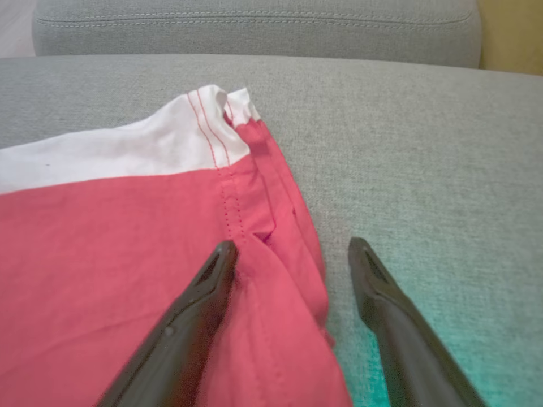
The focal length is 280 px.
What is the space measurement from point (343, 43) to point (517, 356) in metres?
0.313

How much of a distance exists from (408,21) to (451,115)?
0.691 ft

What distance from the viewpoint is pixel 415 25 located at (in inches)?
11.34

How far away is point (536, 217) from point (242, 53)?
308mm

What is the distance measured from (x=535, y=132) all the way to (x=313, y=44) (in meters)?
0.237

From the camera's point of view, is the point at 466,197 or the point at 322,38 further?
the point at 322,38

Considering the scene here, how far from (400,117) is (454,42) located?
0.244m

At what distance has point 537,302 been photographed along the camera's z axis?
8.2 centimetres

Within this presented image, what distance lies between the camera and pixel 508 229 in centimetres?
9.7

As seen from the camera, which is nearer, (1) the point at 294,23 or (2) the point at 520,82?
(2) the point at 520,82

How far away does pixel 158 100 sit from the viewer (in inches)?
6.15

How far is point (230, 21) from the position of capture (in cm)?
30.8

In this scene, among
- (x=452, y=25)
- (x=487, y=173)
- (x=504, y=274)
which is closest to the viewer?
(x=504, y=274)

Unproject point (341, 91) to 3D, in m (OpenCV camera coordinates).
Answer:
(0.038, -0.061, 0.155)

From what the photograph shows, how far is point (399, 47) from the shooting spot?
11.76 inches

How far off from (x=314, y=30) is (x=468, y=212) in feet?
0.888

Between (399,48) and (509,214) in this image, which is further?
(399,48)

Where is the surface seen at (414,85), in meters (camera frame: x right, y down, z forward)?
(0.082, -0.067, 0.159)

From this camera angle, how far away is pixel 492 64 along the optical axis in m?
0.310

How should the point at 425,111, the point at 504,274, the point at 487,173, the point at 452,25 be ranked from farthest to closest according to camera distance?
the point at 452,25, the point at 425,111, the point at 487,173, the point at 504,274

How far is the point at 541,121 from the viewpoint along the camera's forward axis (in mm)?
135

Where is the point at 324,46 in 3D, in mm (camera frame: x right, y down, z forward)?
(56, -166, 305)

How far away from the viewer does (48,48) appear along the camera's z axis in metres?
0.350
